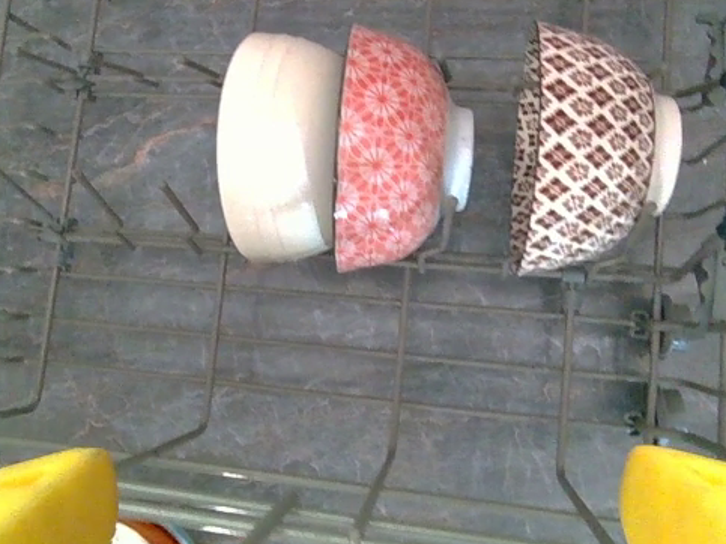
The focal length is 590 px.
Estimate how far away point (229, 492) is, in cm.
36.1
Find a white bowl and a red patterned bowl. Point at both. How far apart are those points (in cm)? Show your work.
White bowl: at (284, 80), depth ≈ 25.0 cm
Red patterned bowl: at (394, 110), depth ≈ 23.1 cm
Gap in the image plane ≈ 4.9 cm
Depth gap = 25.0 - 23.1 = 1.9 cm
Total distance = √(gap in the image plane² + depth gap²) = √(4.9² + 1.9²) = 5.3 cm
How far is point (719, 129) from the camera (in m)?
0.346
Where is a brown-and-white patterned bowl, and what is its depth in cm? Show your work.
Position in the image: (588, 169)
Edges: (588, 260), (606, 44)
Size in the image = √((606 - 588)² + (260 - 44)²) = 217 px
Real size ≈ 8.7 cm
Depth = focal length × real size / size in the image = 590 × 8.7 / 217 = 23.7 cm
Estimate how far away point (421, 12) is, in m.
0.384
